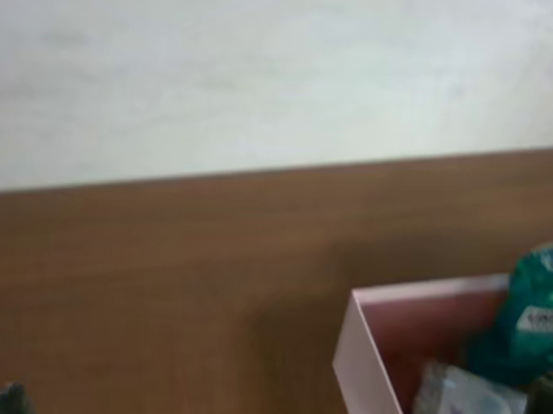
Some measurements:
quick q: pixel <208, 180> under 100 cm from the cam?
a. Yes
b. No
a. Yes
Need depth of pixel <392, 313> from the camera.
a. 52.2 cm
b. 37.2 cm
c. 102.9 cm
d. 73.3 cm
b. 37.2 cm
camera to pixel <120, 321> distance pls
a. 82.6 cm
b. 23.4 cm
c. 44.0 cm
c. 44.0 cm
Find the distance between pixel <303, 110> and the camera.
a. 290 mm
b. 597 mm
b. 597 mm
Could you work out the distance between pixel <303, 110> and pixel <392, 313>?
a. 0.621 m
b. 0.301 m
b. 0.301 m
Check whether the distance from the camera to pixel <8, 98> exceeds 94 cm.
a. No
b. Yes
a. No
